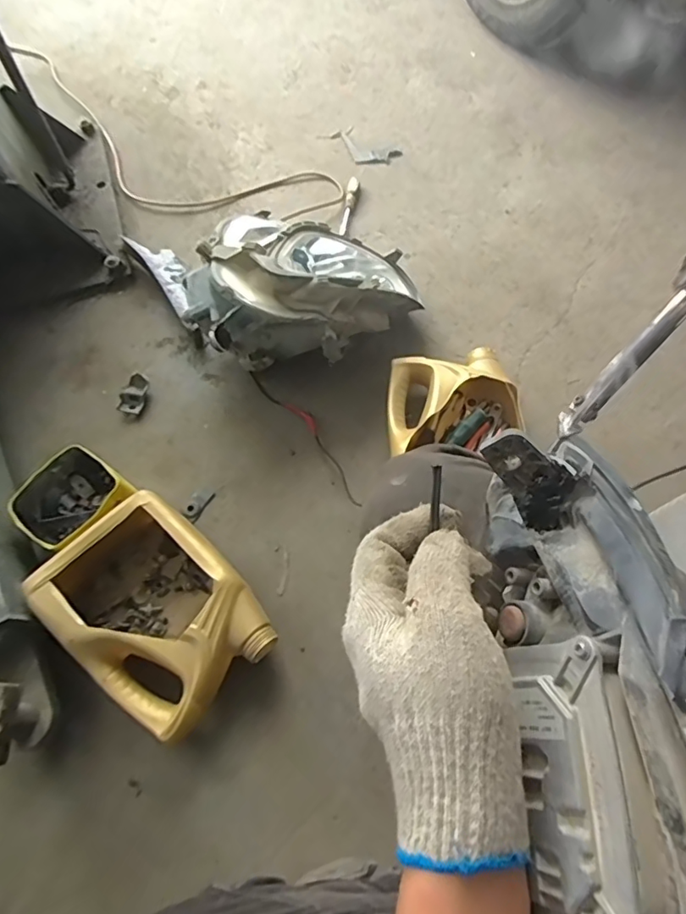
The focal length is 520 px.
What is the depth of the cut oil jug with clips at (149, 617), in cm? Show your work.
Opposite edges: (55, 553), (204, 715)
Physical size ~ 30.2 cm
Size in the image = sqrt((204 - 55)**2 + (715 - 553)**2) = 220 px
Depth = focal length * physical size / size in the image = 520 * 30.2 / 220 = 71.4 cm
